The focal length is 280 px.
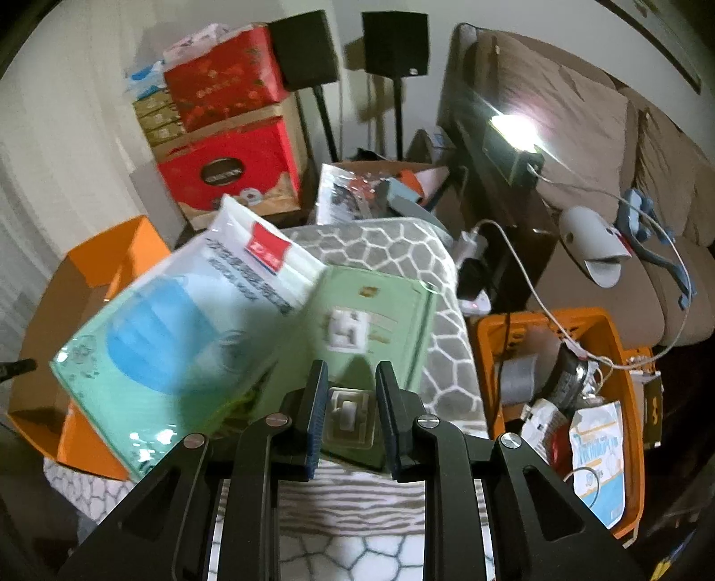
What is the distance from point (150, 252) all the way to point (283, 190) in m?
0.428

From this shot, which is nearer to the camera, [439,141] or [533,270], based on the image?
[533,270]

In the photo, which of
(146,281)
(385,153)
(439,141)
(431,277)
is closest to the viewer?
(146,281)

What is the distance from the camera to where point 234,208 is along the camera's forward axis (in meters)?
0.246

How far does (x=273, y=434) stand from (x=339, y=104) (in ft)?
3.491

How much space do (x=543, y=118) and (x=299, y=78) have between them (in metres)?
0.658

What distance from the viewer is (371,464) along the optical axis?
118 mm

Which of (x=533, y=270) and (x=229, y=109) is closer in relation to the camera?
(x=533, y=270)

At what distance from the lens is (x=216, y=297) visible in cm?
20.8

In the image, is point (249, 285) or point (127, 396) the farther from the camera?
point (249, 285)

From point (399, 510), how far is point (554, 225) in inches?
17.30

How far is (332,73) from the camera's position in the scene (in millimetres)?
535

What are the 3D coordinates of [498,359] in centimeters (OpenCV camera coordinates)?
(19.4, 8.2, 32.0)

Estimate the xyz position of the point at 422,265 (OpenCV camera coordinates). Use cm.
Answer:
(7.8, -3.4, 29.1)

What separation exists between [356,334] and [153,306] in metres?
0.170

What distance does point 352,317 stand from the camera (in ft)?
0.518

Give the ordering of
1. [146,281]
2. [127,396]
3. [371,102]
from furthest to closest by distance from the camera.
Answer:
[371,102], [146,281], [127,396]

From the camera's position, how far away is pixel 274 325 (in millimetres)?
225

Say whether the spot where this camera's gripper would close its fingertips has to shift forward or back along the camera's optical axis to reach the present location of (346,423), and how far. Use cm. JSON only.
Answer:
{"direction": "back", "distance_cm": 2.0}

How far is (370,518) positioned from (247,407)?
130 millimetres

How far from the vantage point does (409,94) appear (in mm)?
781

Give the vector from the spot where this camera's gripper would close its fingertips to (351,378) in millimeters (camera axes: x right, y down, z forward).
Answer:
(-1, 8, 15)

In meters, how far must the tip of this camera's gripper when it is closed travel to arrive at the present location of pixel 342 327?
0.031

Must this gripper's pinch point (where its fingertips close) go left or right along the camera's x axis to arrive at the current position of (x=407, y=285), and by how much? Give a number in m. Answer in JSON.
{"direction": "right", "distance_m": 0.036}

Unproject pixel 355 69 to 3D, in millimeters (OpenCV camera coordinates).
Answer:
(17, -799, 722)

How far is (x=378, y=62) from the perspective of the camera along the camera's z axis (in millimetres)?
582

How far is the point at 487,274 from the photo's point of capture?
414mm
